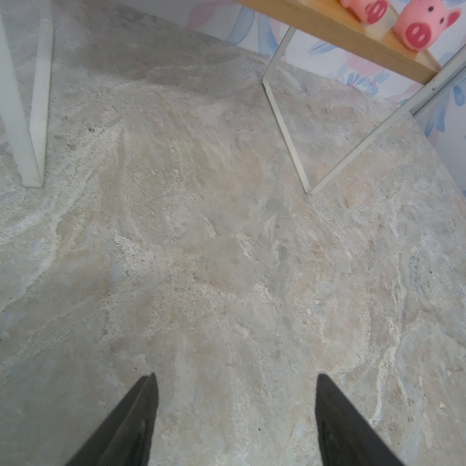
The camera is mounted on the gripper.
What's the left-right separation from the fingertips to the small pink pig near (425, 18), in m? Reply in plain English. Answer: The side-to-side move that centers the gripper on the small pink pig near (425, 18) is 0.129 metres right.
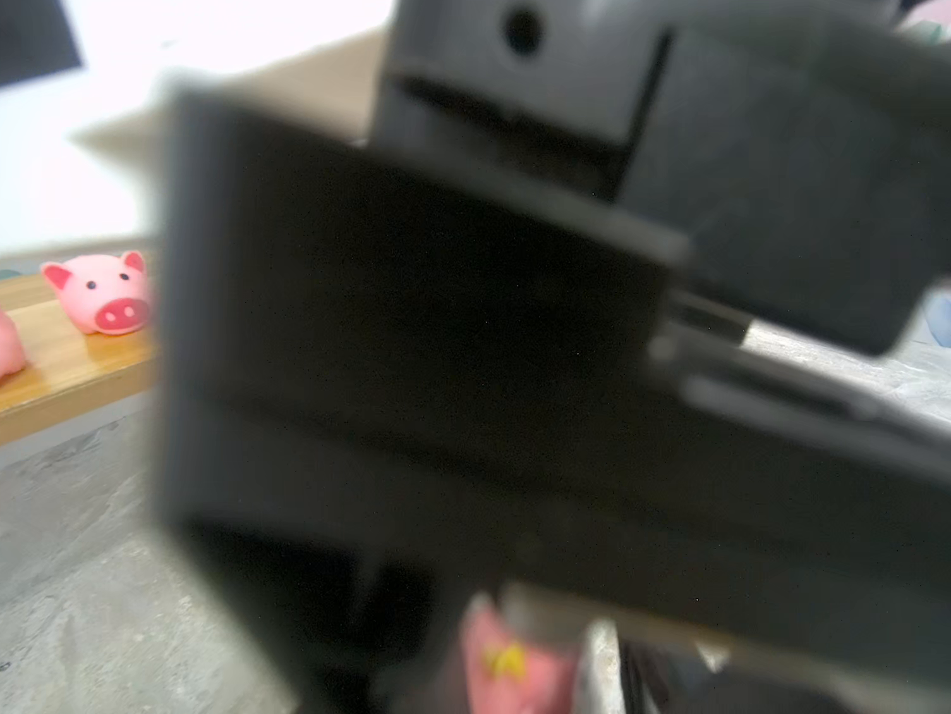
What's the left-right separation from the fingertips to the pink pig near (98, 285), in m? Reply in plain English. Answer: The side-to-side move that centers the gripper on the pink pig near (98, 285) is 0.180 metres left.
